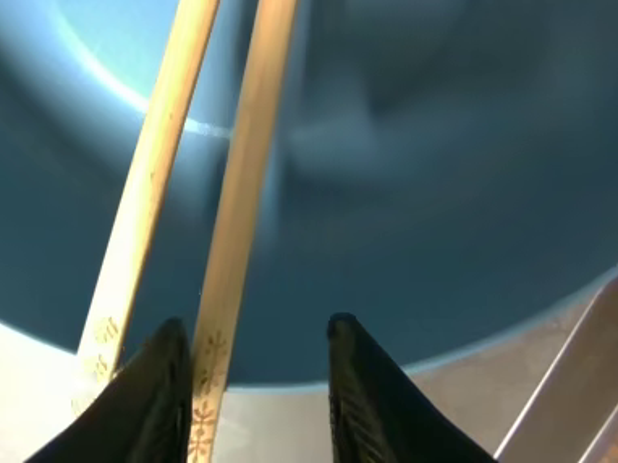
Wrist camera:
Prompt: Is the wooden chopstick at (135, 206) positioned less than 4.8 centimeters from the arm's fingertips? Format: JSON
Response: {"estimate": true}

